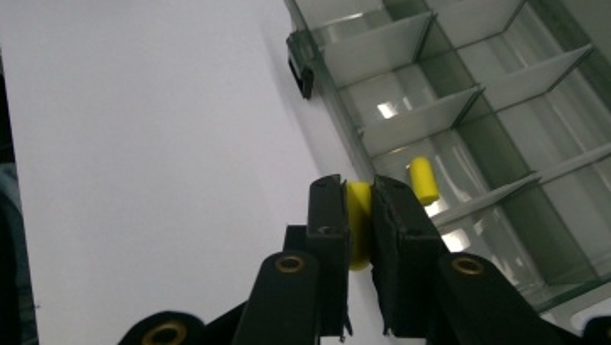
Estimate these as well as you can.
pixel (x=445, y=60) z distance from camera (inches) ... 7.4
the box at (x=486, y=127) camera range (inches) ... 6.9
distance between pixel (x=225, y=224) and the box at (x=486, y=127) (inches) ... 5.5
depth offset pixel (x=17, y=34) relative to pixel (x=225, y=224) (inches) ... 1.9
estimated depth of pixel (x=112, y=202) (inches) ... 8.0
sensor-to-pixel (x=88, y=176) distance (inches) ... 8.2
